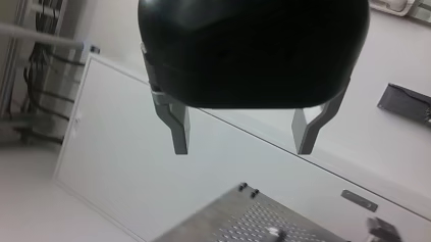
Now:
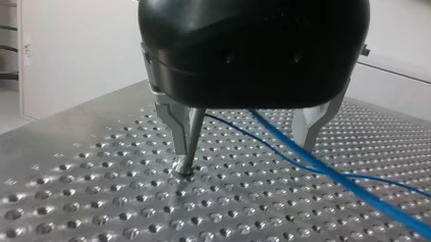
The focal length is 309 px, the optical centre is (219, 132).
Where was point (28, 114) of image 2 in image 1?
[61, 180]
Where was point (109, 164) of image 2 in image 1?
out of view
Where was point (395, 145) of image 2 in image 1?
out of view
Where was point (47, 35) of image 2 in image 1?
[98, 115]
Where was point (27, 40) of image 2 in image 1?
[78, 115]
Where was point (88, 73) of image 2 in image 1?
[125, 154]
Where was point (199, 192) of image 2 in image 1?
out of view
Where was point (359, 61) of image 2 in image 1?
[393, 199]
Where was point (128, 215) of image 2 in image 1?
out of view
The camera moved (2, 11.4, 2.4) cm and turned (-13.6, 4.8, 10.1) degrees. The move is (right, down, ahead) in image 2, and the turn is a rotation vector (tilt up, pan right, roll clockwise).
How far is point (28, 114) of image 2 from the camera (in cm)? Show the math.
In image 1: (61, 180)
Lens distortion: small
Without the rotation = (61, 180) rotated by (13.6, -4.8, -10.1) degrees = (35, 137)
Disparity in y = 137 − 114 = 23 px
Pixels from centre = 137 − 132 = 5 px
Depth = (focal length × move down − pixels from centre × move ahead) ÷ disparity = (309 × 11.4 − 5 × 2.4) ÷ 23 = (3522.6 − 12) ÷ 23 = 3510.6 ÷ 23 = 152.6 cm
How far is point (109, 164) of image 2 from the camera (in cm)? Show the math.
In image 1: out of view, so can't triangulate
Estimated depth ≈ 23.5 cm
